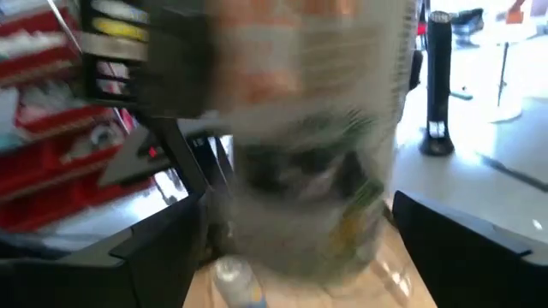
**Question:** Estimate how far the spot at (427, 191) lies from the spot at (120, 52) in the physical scene.
[A] 0.663 meters
[B] 3.582 meters
[C] 1.164 meters
[D] 2.042 meters
**Answer:** D

**Question:** Estimate how far the spot at (161, 23) lies from the spot at (127, 86) in the physical scene.
[A] 0.084 meters
[B] 0.008 meters
[C] 0.018 meters
[D] 0.039 meters
**Answer:** D

**Question:** Estimate how far the spot at (450, 218) lies from the spot at (431, 107) in the physical scene.
[A] 1.157 meters
[B] 2.256 meters
**Answer:** B

**Question:** Is the spot at (427, 191) set back farther from the camera than the spot at (450, 218)?
[A] No
[B] Yes
**Answer:** B

**Question:** Need depth of the spot at (161, 23) from the camera.
[A] 0.063 meters
[B] 0.122 meters
**Answer:** B

**Question:** Need the closer of the spot at (127, 86) and the spot at (30, 118) to the camera.
[A] the spot at (30, 118)
[B] the spot at (127, 86)
**Answer:** B

